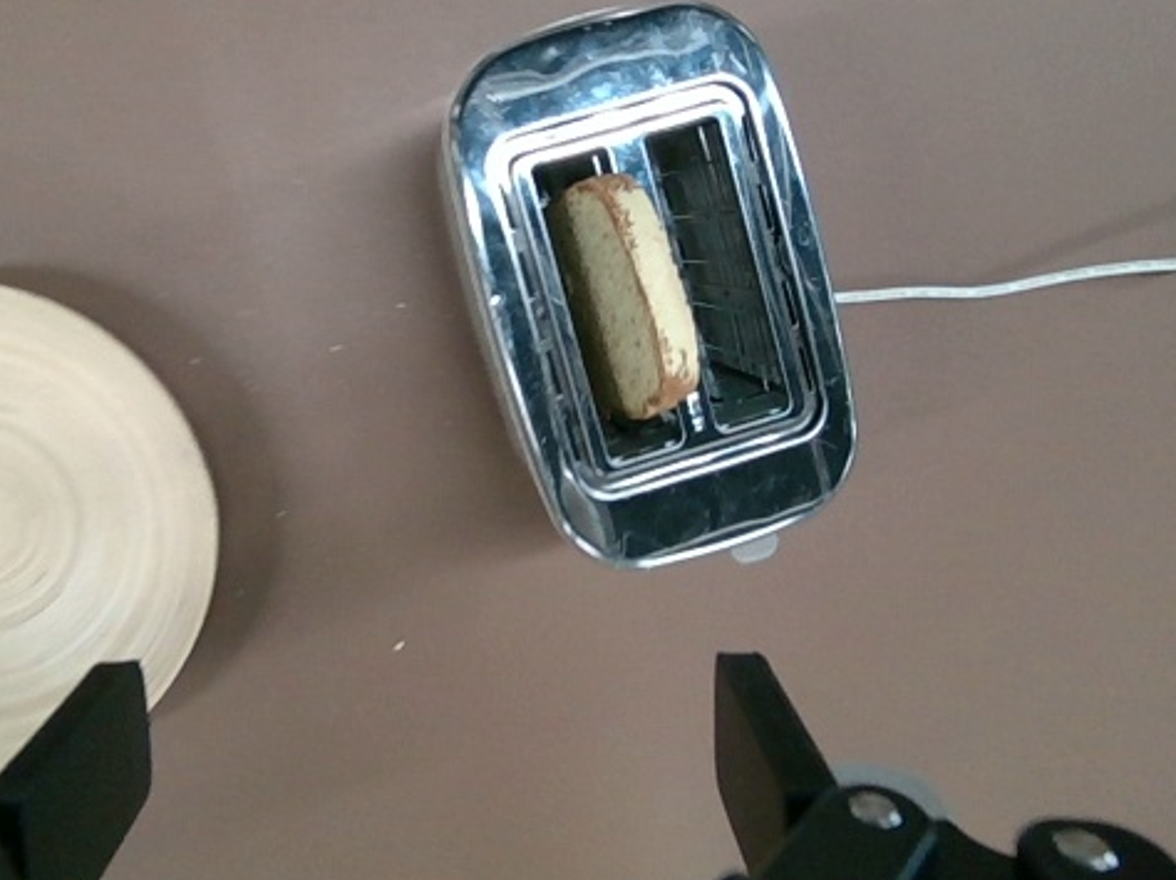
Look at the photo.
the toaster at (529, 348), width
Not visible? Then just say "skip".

6 inches.

